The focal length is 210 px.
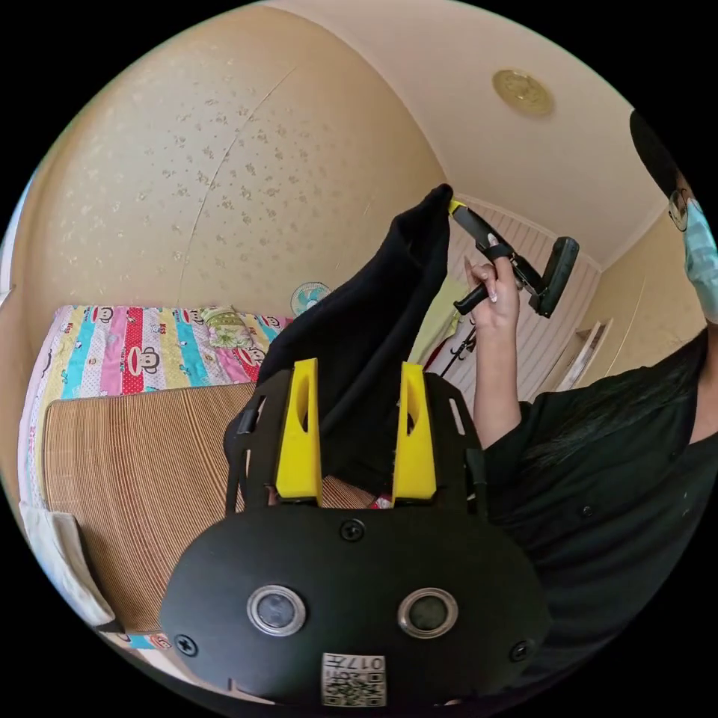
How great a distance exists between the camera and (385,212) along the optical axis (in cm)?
206.6

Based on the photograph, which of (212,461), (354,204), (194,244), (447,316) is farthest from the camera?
(447,316)

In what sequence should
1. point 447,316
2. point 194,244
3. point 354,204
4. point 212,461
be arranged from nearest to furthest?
1. point 212,461
2. point 194,244
3. point 354,204
4. point 447,316

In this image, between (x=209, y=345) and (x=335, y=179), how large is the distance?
5.710 ft

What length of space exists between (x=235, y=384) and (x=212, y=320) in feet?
2.19

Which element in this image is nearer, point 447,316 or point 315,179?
point 315,179

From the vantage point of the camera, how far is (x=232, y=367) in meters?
1.14

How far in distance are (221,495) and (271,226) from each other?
5.965ft

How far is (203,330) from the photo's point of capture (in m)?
1.23

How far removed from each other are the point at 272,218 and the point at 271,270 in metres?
0.46

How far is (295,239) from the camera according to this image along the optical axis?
1632 mm

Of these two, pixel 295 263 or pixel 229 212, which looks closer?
pixel 229 212

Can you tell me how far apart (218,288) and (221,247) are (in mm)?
332

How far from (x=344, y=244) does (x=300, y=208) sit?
0.66 meters

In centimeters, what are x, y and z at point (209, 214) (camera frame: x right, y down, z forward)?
(-108.7, -106.3, 100.5)

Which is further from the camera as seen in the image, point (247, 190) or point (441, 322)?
point (441, 322)

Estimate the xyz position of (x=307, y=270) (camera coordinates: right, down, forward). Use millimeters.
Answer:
(-558, -945, 1930)

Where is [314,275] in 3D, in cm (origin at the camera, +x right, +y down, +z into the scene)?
(-50.8, -92.5, 202.0)

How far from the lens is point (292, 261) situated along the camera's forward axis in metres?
1.75

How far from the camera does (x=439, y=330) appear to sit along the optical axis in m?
2.53

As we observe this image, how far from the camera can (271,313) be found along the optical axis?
6.360 feet

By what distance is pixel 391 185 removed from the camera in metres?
1.84

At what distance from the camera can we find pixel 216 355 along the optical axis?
1.14 meters
